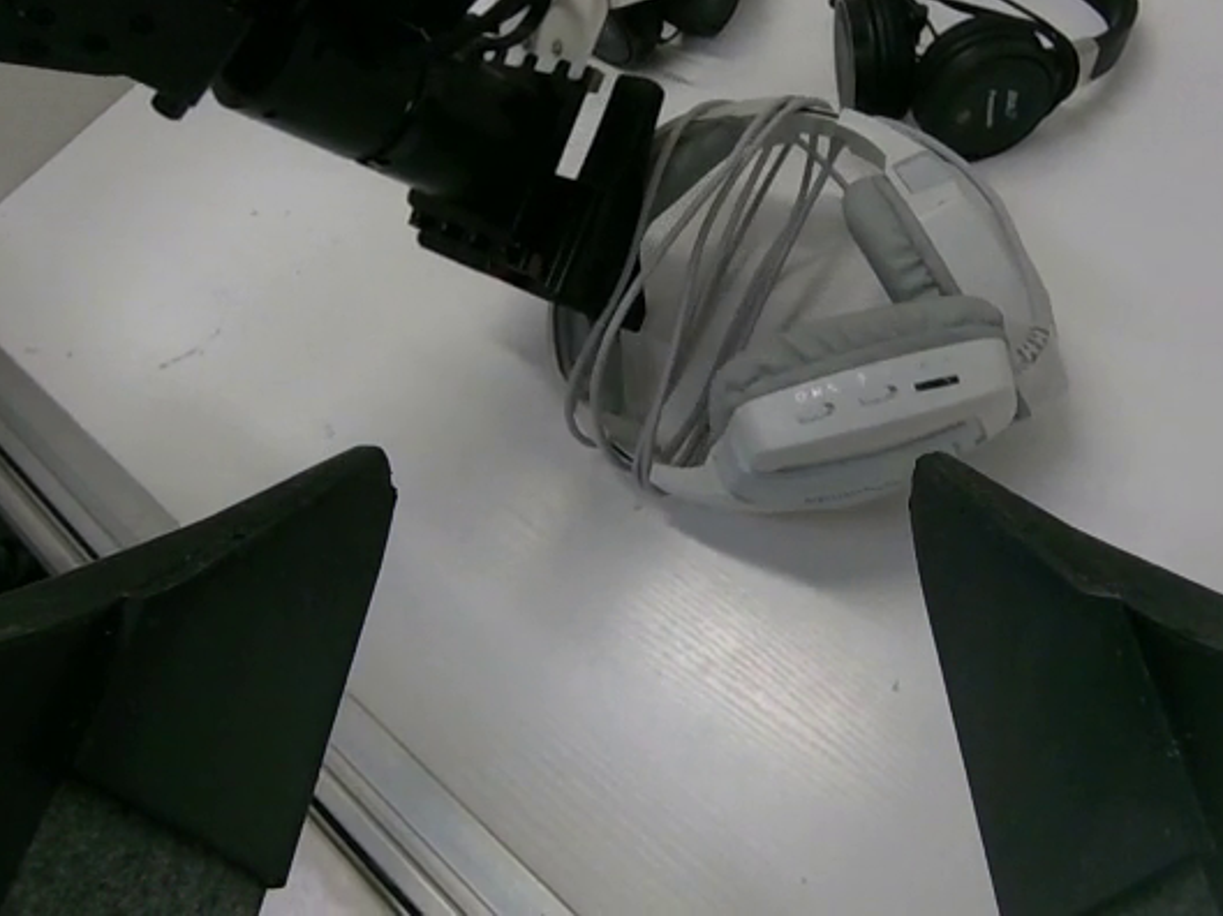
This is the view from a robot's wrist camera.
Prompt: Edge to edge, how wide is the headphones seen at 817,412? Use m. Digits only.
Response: 0.200

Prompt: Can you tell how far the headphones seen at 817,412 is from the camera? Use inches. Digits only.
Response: 12.0

